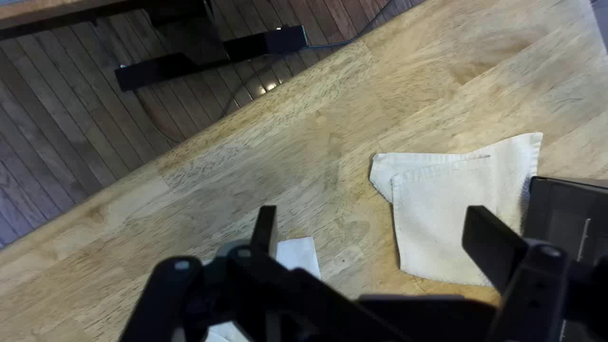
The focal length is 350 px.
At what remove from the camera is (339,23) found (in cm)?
118.6

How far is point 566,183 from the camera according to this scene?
15.51 inches

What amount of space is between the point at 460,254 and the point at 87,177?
115.6 centimetres

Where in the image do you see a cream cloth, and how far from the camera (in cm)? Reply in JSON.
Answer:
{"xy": [441, 219], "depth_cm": 43.5}

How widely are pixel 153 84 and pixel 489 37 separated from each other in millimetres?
1015

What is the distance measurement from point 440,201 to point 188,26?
0.973 meters

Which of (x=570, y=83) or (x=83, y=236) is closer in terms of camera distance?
(x=83, y=236)

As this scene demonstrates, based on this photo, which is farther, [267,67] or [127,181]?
[267,67]

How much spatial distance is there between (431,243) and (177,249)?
0.309 metres

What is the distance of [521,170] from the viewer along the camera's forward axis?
437 mm

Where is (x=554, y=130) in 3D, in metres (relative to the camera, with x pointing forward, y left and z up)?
(0.441, -0.312, 0.055)

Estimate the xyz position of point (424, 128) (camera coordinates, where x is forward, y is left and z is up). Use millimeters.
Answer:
(421, -142, 55)

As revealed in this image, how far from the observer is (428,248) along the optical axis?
44.0 centimetres

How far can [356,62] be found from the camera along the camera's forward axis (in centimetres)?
40.0

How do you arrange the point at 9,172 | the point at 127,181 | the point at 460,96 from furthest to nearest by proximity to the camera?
the point at 9,172, the point at 460,96, the point at 127,181

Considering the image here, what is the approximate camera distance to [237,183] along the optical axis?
406 millimetres

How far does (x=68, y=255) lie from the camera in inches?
15.61

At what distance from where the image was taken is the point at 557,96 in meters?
0.434
